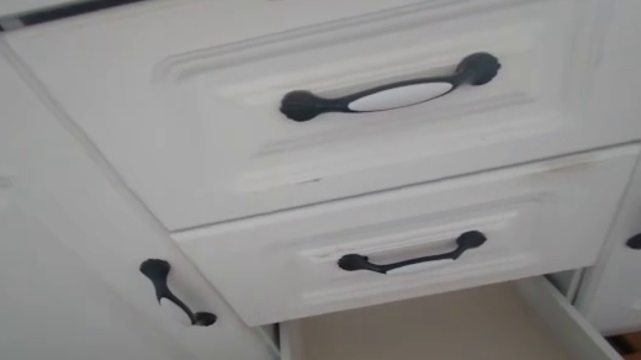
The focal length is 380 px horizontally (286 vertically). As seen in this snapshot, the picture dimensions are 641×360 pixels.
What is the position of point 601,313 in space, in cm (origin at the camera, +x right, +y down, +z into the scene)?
(36.7, 23.4, 49.4)

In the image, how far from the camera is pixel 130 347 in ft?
1.472

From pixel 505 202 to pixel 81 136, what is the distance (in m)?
0.337

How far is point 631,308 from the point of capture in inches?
19.69

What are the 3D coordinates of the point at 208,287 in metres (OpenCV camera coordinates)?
(-0.110, 0.142, 0.371)

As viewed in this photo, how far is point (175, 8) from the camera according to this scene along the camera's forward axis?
200mm

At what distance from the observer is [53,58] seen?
0.690ft

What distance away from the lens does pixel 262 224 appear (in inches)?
12.72

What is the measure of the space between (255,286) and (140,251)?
11.7 cm

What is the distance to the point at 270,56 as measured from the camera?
22.3 cm

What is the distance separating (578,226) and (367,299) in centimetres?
23.6

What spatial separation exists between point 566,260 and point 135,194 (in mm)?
438

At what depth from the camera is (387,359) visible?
1.962 ft

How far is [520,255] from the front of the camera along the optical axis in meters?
0.397

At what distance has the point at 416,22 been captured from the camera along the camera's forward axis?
8.75 inches

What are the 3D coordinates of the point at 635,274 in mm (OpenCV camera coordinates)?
(370, 148, 447)
